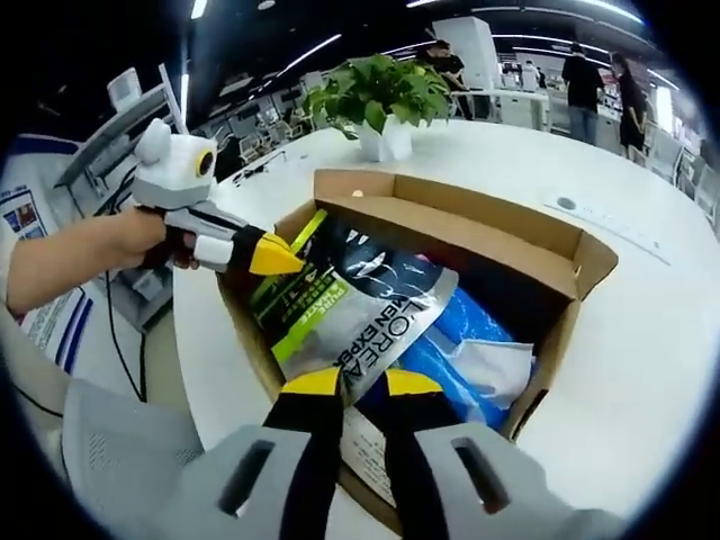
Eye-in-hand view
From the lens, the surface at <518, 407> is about 3 inches away.
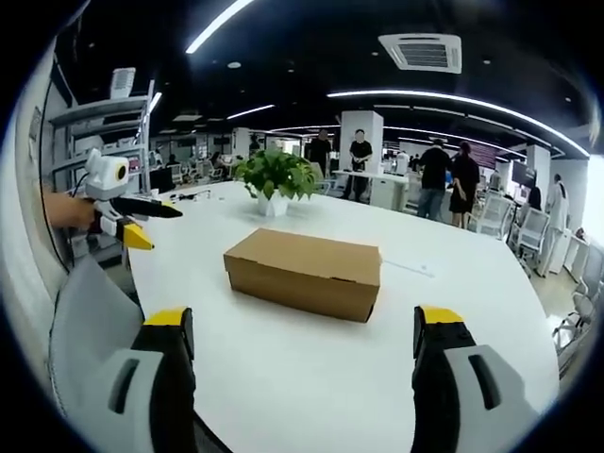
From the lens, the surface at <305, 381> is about 8 inches away.
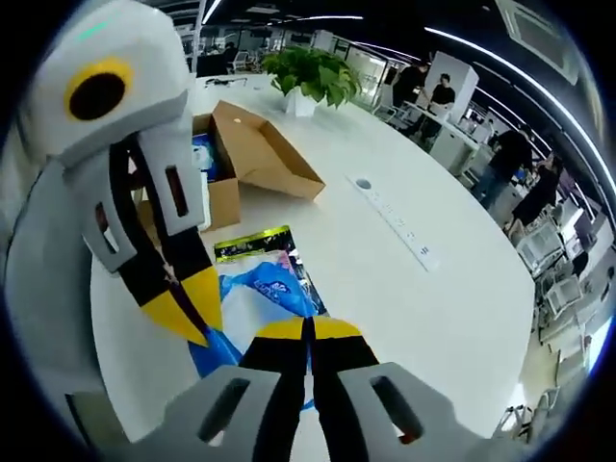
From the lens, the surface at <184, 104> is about 3 inches away.
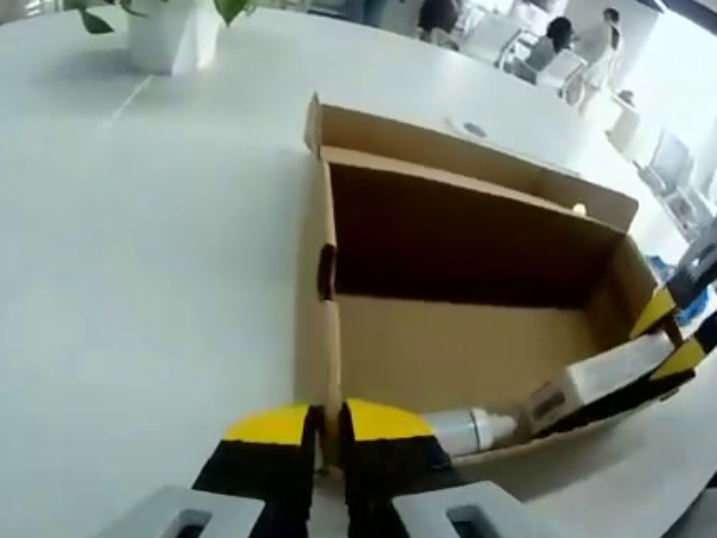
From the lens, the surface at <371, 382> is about 8 inches away.
